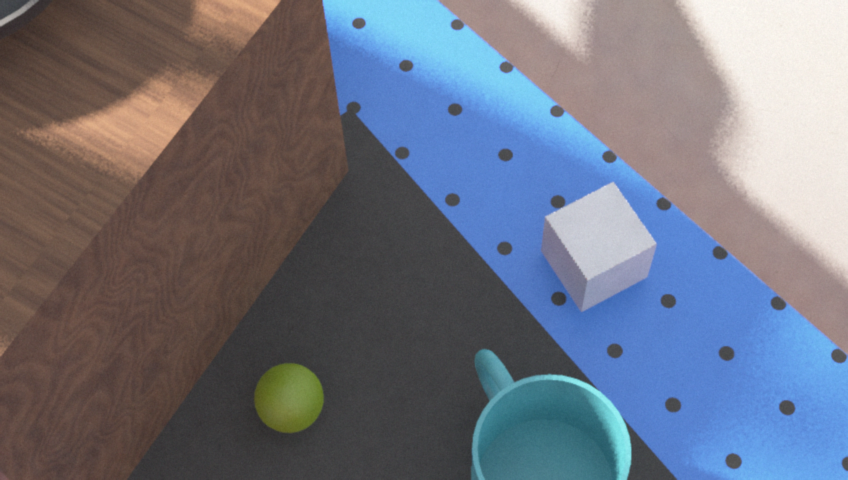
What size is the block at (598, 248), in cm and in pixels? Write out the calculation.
Real span ≈ 6.8 cm
Edges: (574, 202), (621, 290)
Span in pixels = √((621 − 574)² + (290 − 202)²) = 100 px
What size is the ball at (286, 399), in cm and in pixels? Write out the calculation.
Real span ≈ 4.2 cm
Edges: (264, 422), (313, 373)
Span in pixels = √((313 − 264)² + (422 − 373)²) = 69 px
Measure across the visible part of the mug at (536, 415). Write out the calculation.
Real span ≈ 8.0 cm
Edges: (481, 414), (621, 418)
Span in pixels = √((621 − 481)² + (418 − 414)²) = 140 px
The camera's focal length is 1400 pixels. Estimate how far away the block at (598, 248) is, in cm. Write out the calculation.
Distance from the camera = focal length × real span / span in pixels = 1400 × 6.8 / 100 = 95.2 cm
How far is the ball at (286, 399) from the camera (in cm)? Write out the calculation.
Distance from the camera = focal length × real span / span in pixels = 1400 × 4.2 / 69 = 85.2 cm
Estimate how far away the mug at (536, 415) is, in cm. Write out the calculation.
Distance from the camera = focal length × real span / span in pixels = 1400 × 8.0 / 140 = 80.0 cm
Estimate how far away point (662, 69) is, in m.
1.205
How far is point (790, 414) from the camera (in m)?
0.880
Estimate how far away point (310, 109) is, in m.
0.847
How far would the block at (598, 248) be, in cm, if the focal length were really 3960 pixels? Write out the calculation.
Distance from the camera = focal length × real span / span in pixels = 3960 × 6.8 / 100 = 269.3 cm
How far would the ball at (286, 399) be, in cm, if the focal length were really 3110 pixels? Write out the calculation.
Distance from the camera = focal length × real span / span in pixels = 3110 × 4.2 / 69 = 189.3 cm
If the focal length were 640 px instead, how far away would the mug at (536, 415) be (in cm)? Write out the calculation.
Distance from the camera = focal length × real span / span in pixels = 640 × 8.0 / 140 = 36.6 cm
